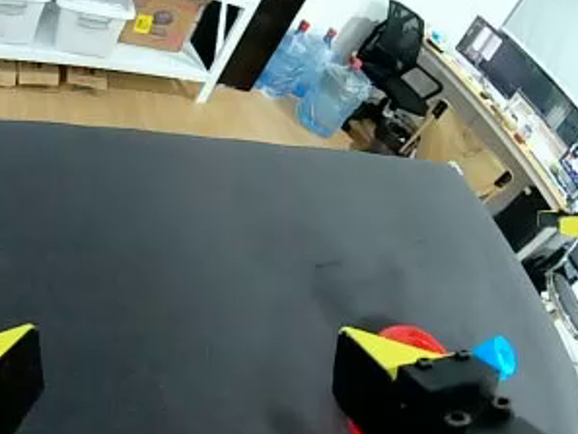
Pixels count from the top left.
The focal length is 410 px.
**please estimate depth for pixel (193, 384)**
27.6 centimeters

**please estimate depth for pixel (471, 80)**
286.0 centimeters

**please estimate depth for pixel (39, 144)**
31.5 centimeters

